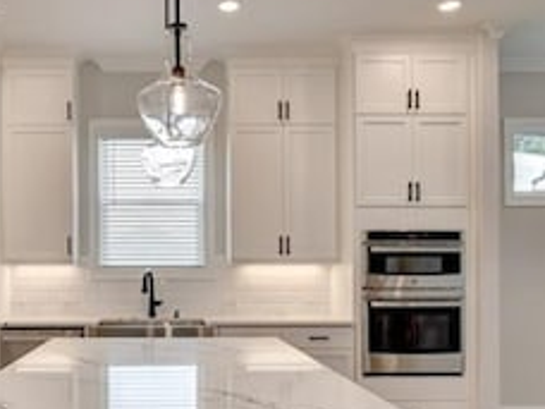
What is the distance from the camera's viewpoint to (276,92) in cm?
562

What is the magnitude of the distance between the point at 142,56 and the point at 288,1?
4.88ft

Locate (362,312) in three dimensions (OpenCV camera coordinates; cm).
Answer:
(58, 75, 526)

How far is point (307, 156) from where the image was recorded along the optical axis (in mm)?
5602

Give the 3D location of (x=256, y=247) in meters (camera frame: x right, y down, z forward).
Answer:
(-0.14, 0.32, 5.50)

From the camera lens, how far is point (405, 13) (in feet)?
16.4

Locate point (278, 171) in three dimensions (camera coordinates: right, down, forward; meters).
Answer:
(0.01, -0.24, 5.56)

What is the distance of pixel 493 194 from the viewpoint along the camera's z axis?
538 cm

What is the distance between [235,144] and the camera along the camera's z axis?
5523mm

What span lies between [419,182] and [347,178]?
0.49 meters

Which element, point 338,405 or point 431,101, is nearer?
point 338,405

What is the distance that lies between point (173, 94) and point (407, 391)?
11.0ft

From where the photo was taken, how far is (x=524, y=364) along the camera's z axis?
620 cm

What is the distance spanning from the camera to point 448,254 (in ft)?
17.7

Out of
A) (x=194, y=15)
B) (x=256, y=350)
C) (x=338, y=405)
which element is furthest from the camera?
(x=194, y=15)

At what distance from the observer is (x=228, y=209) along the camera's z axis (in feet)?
18.1

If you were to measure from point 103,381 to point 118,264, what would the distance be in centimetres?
350

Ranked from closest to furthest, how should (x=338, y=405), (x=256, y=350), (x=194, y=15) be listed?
(x=338, y=405), (x=256, y=350), (x=194, y=15)

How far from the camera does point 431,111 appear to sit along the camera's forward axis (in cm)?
547

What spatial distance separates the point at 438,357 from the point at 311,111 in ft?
6.45

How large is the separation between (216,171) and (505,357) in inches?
107
